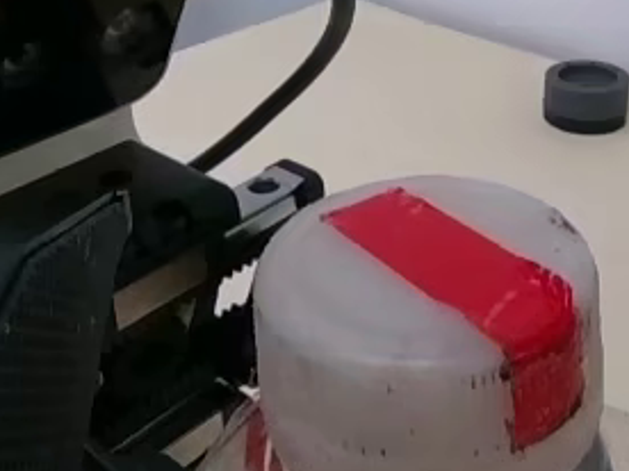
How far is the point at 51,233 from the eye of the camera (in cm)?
8.5

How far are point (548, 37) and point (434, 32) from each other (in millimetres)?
103

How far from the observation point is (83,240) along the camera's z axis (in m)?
0.088

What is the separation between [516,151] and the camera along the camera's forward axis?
2.013ft

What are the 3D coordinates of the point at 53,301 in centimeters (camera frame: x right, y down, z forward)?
(-2.3, 0.6, 8.0)

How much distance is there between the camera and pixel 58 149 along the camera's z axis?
0.172 meters

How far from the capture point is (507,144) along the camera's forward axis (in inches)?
24.41

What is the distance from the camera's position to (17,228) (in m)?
0.085

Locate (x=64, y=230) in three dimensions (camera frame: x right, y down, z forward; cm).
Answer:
(-2.4, -0.1, 8.7)

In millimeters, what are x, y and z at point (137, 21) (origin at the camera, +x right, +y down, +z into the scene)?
(-27, -33, 135)

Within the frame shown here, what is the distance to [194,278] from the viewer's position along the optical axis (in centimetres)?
17.8

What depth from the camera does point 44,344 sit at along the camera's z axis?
0.256 ft

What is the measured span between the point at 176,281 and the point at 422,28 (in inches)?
25.85

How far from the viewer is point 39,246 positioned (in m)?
0.082
